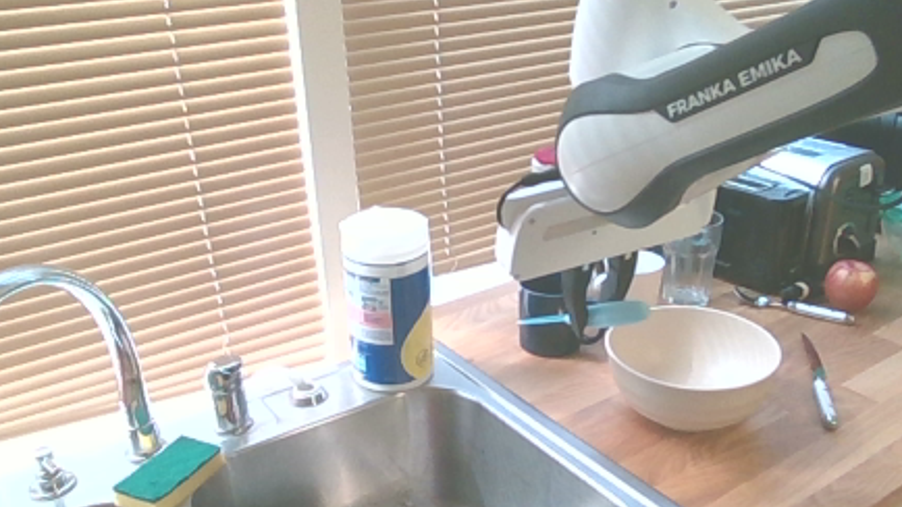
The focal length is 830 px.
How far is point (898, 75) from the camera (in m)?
0.385
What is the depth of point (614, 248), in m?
0.736
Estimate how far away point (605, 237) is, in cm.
72.5
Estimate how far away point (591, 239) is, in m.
0.721
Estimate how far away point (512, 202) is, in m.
0.686
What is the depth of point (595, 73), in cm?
61.4
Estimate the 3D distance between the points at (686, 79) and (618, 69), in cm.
14.1
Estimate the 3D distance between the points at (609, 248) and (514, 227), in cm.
10.0
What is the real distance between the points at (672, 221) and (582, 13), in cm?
22.3
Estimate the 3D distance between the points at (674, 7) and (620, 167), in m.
0.139
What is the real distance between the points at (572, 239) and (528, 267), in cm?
4.4
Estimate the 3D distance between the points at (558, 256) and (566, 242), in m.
0.015
